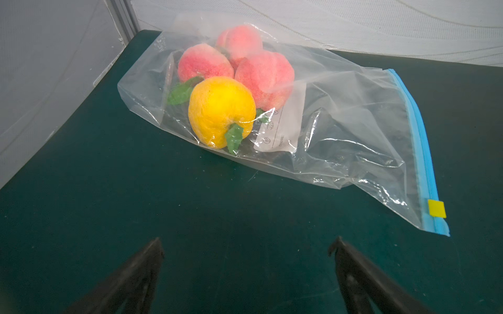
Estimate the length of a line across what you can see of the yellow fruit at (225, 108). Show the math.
Real span ≈ 7.0 cm
Endpoints: (190, 124), (252, 96)
Apparent span = √((252 - 190)² + (124 - 96)²) = 68 px
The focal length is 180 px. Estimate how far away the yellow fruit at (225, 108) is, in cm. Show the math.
Depth = focal length × real span / apparent span = 180 × 7.0 / 68 = 18.5 cm
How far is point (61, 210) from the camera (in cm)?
16.2
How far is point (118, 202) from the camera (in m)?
0.168
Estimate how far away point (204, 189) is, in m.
0.179
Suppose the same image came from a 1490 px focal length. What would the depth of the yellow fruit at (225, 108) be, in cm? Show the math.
Depth = focal length × real span / apparent span = 1490 × 7.0 / 68 = 153.4 cm
